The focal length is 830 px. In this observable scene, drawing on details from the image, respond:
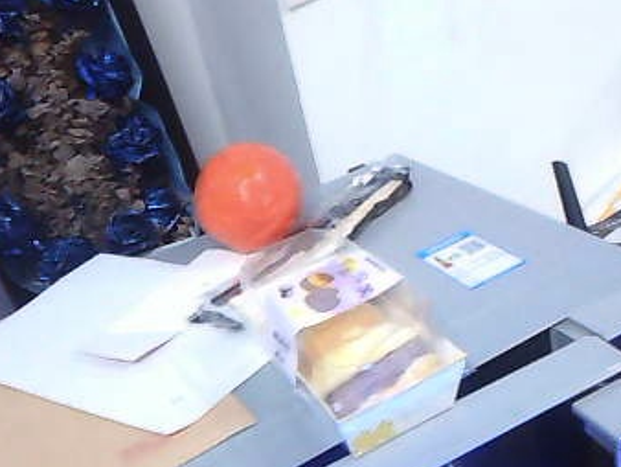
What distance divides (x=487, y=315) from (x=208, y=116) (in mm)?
569

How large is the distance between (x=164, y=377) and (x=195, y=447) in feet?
0.23

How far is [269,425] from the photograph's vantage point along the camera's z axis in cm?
43.6

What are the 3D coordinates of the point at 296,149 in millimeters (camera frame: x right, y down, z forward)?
(-14, -86, 861)

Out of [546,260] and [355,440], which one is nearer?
[355,440]

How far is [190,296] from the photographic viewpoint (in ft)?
1.86

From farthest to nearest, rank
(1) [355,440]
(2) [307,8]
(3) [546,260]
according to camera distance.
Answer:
(2) [307,8] → (3) [546,260] → (1) [355,440]

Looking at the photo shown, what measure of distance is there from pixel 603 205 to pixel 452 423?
76.0cm

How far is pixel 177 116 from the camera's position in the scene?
79.3 centimetres

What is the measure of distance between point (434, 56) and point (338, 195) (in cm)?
31.3

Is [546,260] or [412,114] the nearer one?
[546,260]

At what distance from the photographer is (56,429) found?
1.544 feet

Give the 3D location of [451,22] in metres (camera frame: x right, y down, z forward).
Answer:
(0.149, -0.222, 0.889)

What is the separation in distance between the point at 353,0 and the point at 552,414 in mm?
516

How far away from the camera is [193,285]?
581mm

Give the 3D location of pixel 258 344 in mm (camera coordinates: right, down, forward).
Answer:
(-32, 67, 502)

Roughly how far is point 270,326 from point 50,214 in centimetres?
39.8

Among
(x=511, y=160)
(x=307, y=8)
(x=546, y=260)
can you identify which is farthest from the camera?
(x=511, y=160)

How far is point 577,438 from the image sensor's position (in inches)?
16.35

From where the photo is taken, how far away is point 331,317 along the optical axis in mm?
409

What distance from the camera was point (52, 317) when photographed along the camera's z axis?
0.58 meters

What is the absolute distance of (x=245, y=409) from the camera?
45.1 centimetres

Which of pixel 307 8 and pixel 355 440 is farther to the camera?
pixel 307 8
